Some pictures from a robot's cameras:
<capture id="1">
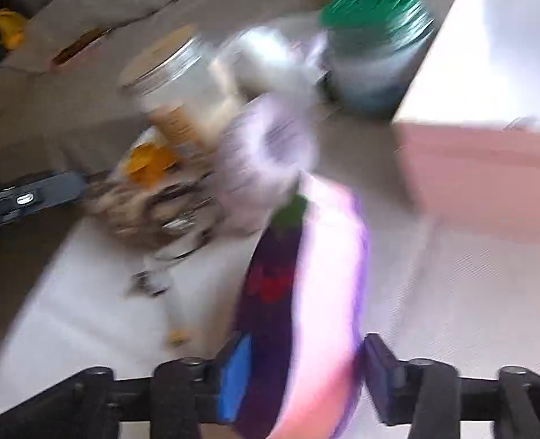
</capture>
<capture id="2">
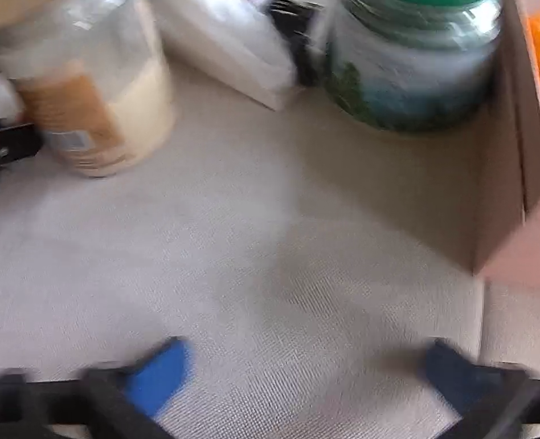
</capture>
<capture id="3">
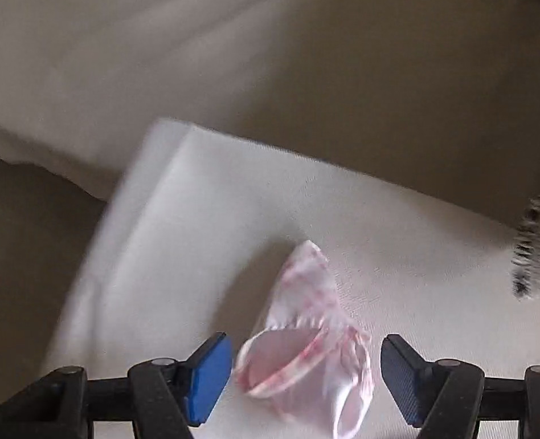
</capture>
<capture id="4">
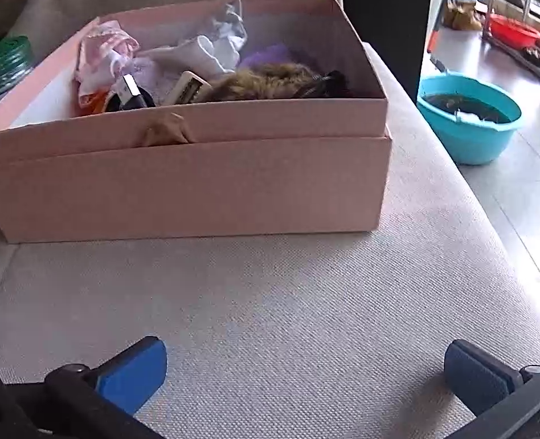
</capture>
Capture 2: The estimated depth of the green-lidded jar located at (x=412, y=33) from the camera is 14.3 centimetres.
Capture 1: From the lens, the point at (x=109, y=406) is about 7.4 centimetres away.
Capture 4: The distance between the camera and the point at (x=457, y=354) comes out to 11.5 centimetres.
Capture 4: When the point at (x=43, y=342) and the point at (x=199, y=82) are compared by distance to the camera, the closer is the point at (x=43, y=342).
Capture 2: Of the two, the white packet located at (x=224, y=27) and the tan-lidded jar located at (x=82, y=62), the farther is the white packet.
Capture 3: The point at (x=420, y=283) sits 19.3 centimetres from the camera.
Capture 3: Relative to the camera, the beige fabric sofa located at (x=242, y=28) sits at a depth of 35.3 centimetres.
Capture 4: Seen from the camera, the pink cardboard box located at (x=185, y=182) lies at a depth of 17.7 centimetres.
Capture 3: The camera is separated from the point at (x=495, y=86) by 28.2 centimetres.
